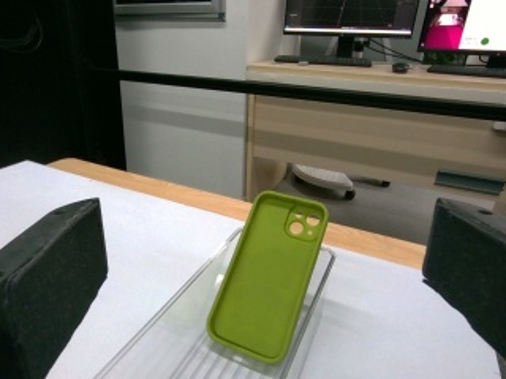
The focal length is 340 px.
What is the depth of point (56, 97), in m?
1.55
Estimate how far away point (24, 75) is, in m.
1.42
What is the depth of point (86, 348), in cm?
30.1
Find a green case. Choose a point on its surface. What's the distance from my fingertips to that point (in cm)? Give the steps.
Where the fingertips would meet: at (260, 209), depth: about 11.2 cm
Green case: at (253, 318), depth: about 30.4 cm
Ahead = object depth - fingertip depth = 30.4 - 11.2 = 19.2 cm
Right of the fingertips: about 1.0 cm
Down from the fingertips: about 10.8 cm
Total distance = sqrt(ahead^2 + right^2 + down^2) = sqrt(19.2^2 + 1.0^2 + 10.8^2) = 22.1 cm
